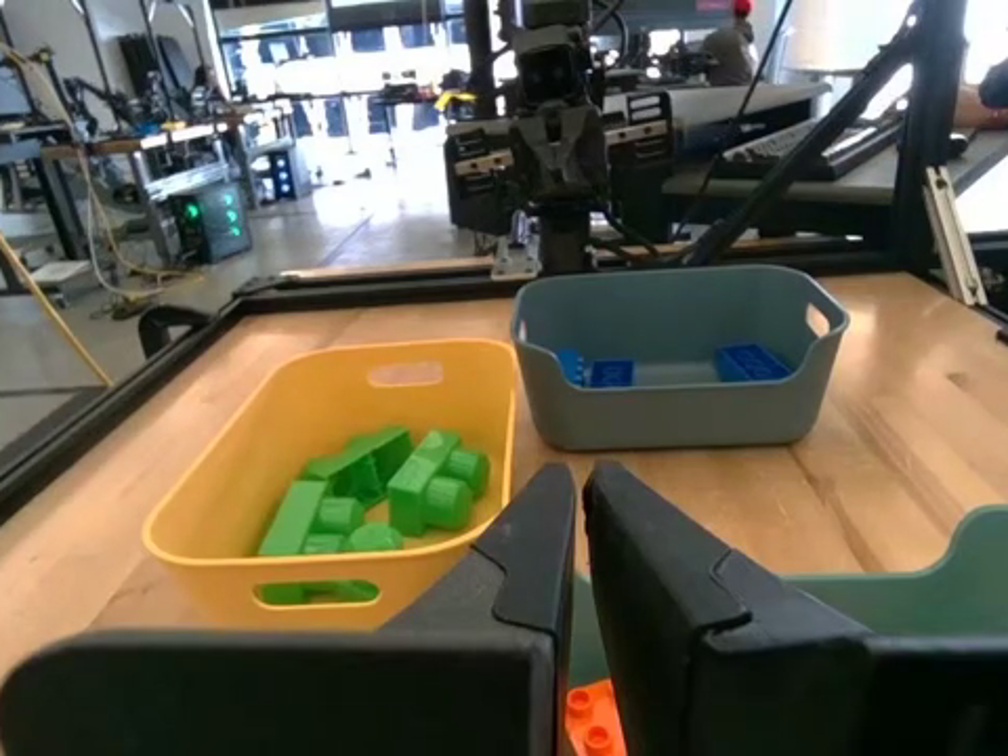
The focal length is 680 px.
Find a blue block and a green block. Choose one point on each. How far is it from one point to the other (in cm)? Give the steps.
Blue block: at (746, 364), depth ≈ 49.3 cm
Green block: at (284, 538), depth ≈ 33.2 cm
Offset in the image plane ≈ 29.5 cm
Depth offset = 49.3 − 33.2 = 16.1 cm
Straight-line distance = √(offset in the image plane² + depth offset²) = √(29.5² + 16.1²) = 33.6 cm
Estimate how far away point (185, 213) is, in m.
4.568
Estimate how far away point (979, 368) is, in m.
0.505
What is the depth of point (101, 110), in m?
4.471
